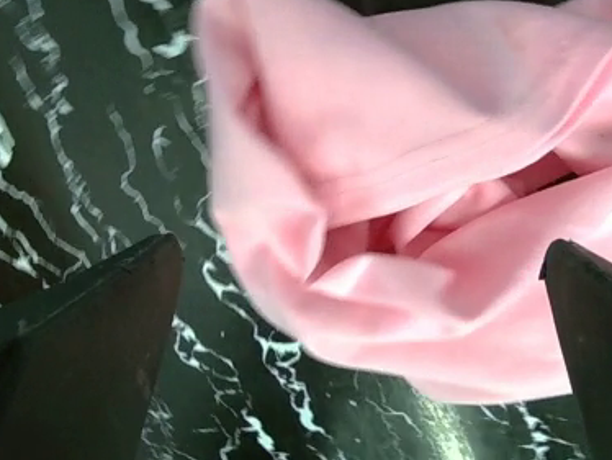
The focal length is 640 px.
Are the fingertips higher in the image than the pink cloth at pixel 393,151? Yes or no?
no
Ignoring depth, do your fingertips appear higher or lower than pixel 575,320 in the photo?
higher
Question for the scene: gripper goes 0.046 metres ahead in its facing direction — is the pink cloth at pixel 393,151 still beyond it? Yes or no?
yes
